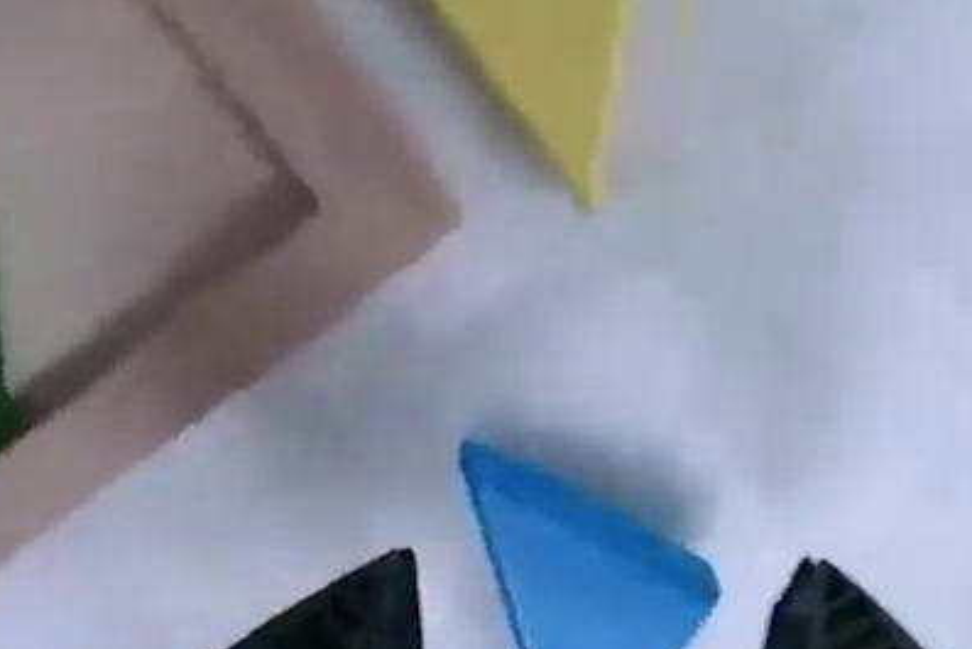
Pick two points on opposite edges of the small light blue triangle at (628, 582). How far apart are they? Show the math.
Actual size ≈ 2.4 cm
Endpoints: (507, 621), (703, 559)
Apparent size = √((703 − 507)² + (621 − 559)²) = 206 px
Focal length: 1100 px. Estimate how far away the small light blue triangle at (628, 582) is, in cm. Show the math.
Distance from the camera = focal length × actual size ÷ apparent size = 1100 × 2.4 ÷ 206 = 12.8 cm
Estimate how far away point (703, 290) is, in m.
0.122
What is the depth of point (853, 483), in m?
0.132
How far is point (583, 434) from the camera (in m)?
0.128
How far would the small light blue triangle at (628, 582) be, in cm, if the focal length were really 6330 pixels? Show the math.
Distance from the camera = focal length × actual size ÷ apparent size = 6330 × 2.4 ÷ 206 = 73.7 cm
